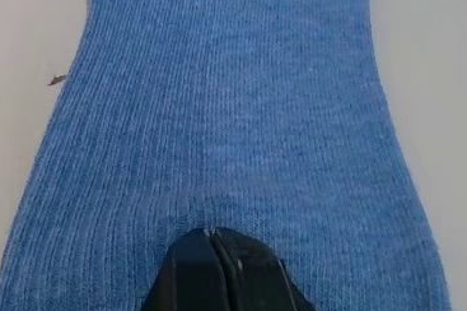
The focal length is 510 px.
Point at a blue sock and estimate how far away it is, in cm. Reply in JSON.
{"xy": [222, 103], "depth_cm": 11.8}
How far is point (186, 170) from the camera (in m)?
0.107
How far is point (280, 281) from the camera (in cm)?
7.0
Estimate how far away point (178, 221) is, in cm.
9.9
